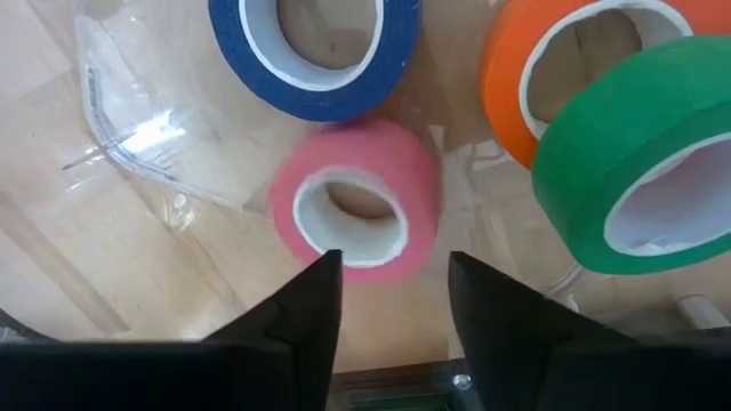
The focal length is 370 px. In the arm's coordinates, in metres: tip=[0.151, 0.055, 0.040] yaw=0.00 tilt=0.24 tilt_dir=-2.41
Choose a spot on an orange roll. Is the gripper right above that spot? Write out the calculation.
Orange roll: at (668, 21)
Going straight down, the gripper lands at: (407, 215)
Error right in the picture ≈ 0.060 m
Error up in the picture ≈ 0.065 m
Picture right, in the arm's axes = (cos(yaw), sin(yaw)) = (cos(0.00), sin(0.00)) = (1.000, 0.000)
Picture up, in the arm's axes = (-sin(yaw), cos(yaw)) = (0.000, 1.000)
Move = error right * picture right + error up * picture up = 0.060 * (1.000, 0.000) + 0.065 * (0.000, 1.000) = (0.060, 0.065) m
New position = tip + move = (0.151, 0.055) + (0.060, 0.065) = (0.211, 0.120) m
Distance to move = sqrt(0.060^2 + 0.065^2) = 0.088 m
Lined up (within 0.02 m)? 0.088 >= 0.02, so no
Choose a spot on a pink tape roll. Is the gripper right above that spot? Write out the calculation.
Pink tape roll: at (367, 154)
Going straight down, the gripper lands at: (407, 215)
Error right in the picture ≈ -0.016 m
Error up in the picture ≈ 0.021 m
Picture right, in the arm's axes = (cos(yaw), sin(yaw)) = (cos(0.00), sin(0.00)) = (1.000, 0.000)
Picture up, in the arm's axes = (-sin(yaw), cos(yaw)) = (0.000, 1.000)
Move = error right * picture right + error up * picture up = -0.016 * (1.000, 0.000) + 0.021 * (0.000, 1.000) = (-0.016, 0.021) m
New position = tip + move = (0.151, 0.055) + (-0.016, 0.021) = (0.135, 0.076) m
Distance to move = sqrt((-0.016)^2 + 0.021^2) = 0.026 m
Lined up (within 0.02 m)? 0.026 >= 0.02, so no
